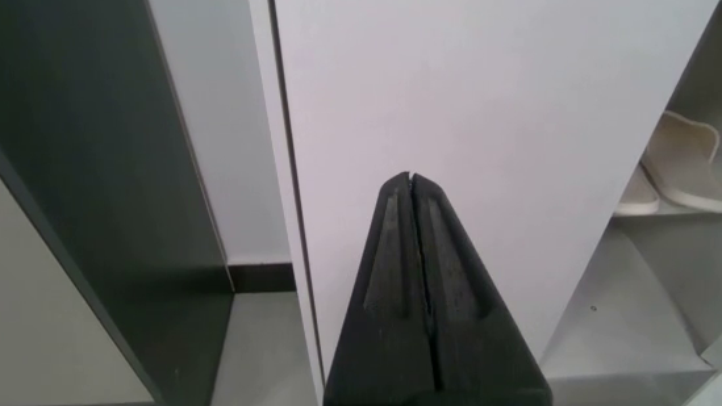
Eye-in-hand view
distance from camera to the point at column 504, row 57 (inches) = 8.6
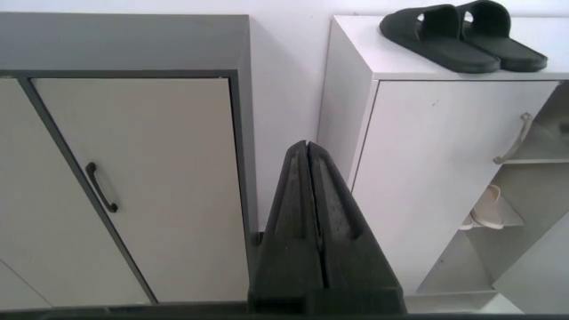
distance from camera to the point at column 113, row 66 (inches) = 12.4
